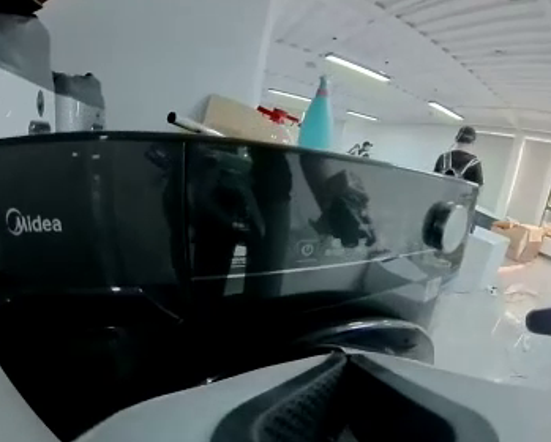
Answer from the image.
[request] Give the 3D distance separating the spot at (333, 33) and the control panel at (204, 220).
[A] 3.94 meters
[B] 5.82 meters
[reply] [A] 3.94 meters
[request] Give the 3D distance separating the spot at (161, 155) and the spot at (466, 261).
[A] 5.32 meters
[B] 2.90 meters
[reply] [B] 2.90 meters
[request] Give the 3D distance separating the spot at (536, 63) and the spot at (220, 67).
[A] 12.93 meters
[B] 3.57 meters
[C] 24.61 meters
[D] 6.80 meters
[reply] [B] 3.57 meters
